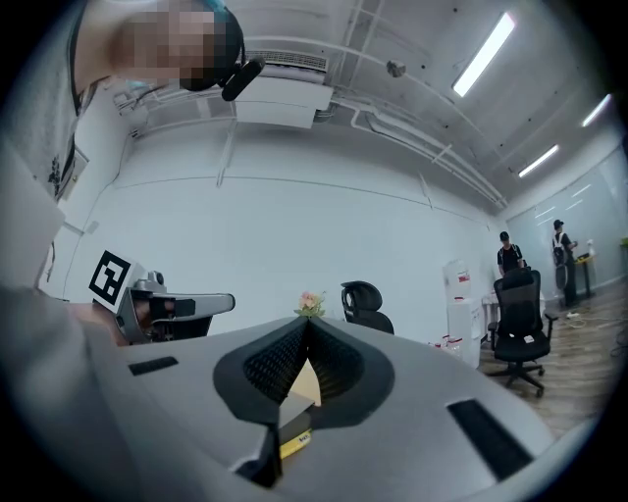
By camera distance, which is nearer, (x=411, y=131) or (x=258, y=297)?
(x=258, y=297)

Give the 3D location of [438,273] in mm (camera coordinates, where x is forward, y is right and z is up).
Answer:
(1419, 1487, -333)

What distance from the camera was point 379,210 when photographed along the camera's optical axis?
1.502 meters

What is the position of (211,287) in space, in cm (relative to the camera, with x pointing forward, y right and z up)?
(93.7, -73.1, -31.3)

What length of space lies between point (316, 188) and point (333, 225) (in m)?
0.415

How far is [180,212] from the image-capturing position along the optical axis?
41.12 inches

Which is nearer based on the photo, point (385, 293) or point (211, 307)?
point (211, 307)

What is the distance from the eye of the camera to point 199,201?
3.664 ft

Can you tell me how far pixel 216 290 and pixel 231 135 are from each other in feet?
5.367

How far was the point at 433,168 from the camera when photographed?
2.240 metres

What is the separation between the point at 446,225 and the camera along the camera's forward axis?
173.7 cm

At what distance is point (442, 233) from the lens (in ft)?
5.394

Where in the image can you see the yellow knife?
(297, 443)

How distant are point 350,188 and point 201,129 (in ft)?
6.731

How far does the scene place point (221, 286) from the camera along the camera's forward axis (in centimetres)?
95.7

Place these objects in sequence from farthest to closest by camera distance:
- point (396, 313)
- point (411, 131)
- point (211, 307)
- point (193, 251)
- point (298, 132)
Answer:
1. point (298, 132)
2. point (411, 131)
3. point (396, 313)
4. point (193, 251)
5. point (211, 307)

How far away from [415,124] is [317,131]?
1405 millimetres

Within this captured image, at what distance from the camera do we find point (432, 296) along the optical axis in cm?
130.4
